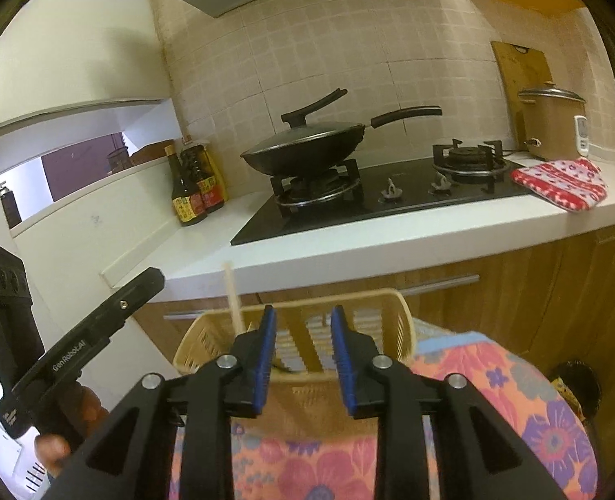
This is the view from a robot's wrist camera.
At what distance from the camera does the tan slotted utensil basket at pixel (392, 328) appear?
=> About 198 millimetres.
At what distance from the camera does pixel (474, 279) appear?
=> About 335 millimetres.
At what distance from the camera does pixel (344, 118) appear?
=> About 770 millimetres.
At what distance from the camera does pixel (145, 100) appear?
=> About 648 millimetres.
